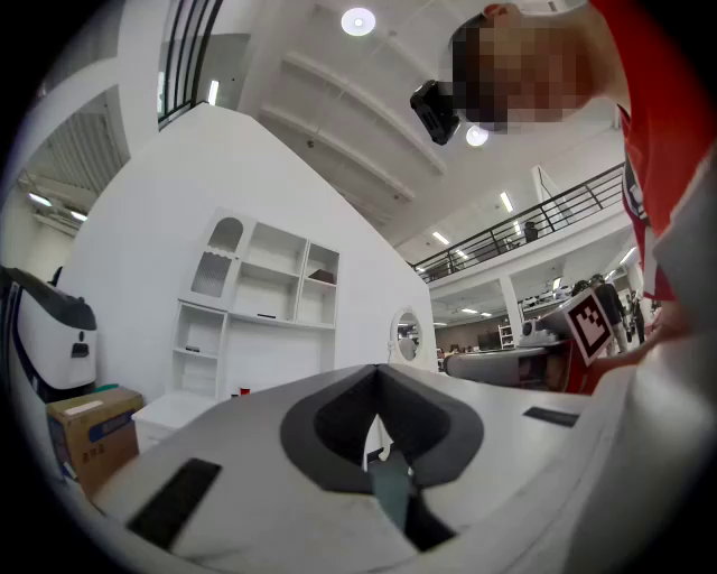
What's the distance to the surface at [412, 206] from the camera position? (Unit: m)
4.93m.
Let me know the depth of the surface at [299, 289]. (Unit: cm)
107cm.
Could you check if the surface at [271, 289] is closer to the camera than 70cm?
Nope.
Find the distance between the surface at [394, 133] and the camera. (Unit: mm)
3050mm.
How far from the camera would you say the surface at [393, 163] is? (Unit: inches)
148in.
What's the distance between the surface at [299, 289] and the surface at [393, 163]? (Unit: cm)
436cm.
